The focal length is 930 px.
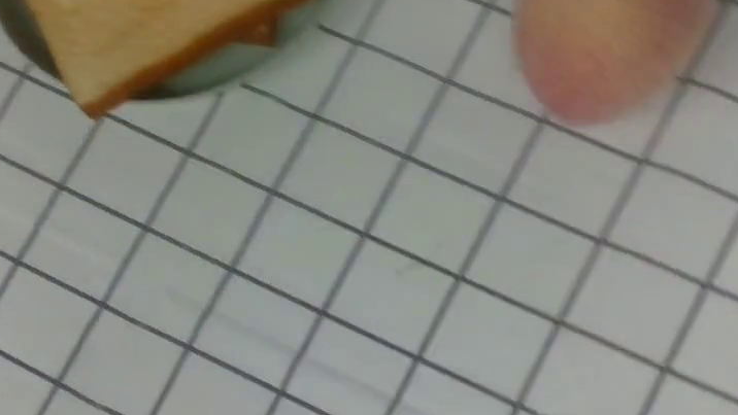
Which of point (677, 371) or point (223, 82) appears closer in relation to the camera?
point (677, 371)

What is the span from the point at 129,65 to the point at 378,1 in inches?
4.60

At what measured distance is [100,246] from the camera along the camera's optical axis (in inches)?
17.33

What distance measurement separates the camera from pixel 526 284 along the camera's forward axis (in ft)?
1.305

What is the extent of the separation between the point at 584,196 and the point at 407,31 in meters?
0.112

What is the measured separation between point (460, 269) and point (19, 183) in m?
0.216

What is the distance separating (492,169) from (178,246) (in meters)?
0.147

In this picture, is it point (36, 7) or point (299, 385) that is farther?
point (36, 7)

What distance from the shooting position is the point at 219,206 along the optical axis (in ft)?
1.424

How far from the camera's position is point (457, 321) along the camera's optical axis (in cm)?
40.0

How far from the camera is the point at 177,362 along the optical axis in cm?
41.8

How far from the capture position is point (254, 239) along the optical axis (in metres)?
0.427

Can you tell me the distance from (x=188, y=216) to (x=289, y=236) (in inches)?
1.95

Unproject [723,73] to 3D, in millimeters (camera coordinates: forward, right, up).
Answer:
(404, 152, 57)

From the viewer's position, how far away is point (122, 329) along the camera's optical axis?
1.401 feet

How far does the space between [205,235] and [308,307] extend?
0.197 feet

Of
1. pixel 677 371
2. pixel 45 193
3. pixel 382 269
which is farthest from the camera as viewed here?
pixel 45 193

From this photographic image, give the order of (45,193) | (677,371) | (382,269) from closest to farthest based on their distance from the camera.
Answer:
(677,371), (382,269), (45,193)

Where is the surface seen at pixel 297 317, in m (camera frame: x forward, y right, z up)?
(0.413, -0.032, -0.049)

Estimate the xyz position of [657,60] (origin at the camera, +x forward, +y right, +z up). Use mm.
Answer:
(356, 109, 55)

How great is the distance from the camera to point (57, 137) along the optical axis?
459 mm

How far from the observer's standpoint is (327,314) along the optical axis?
41.1cm

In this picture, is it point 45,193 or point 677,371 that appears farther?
point 45,193
